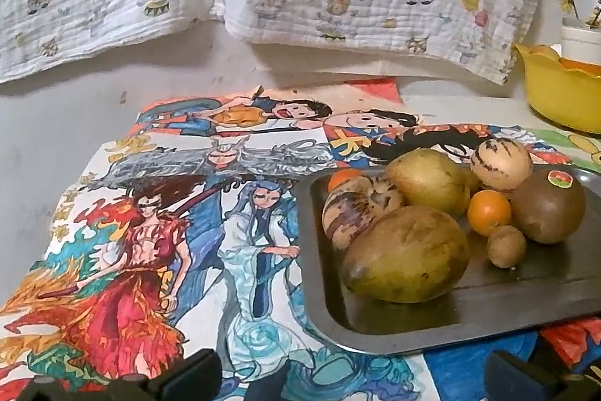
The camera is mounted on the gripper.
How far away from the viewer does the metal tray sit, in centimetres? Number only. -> 25.6
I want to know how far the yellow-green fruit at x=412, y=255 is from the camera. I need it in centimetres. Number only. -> 20.0
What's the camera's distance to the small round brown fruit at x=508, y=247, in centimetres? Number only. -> 24.6
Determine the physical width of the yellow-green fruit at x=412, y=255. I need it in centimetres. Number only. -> 6.2
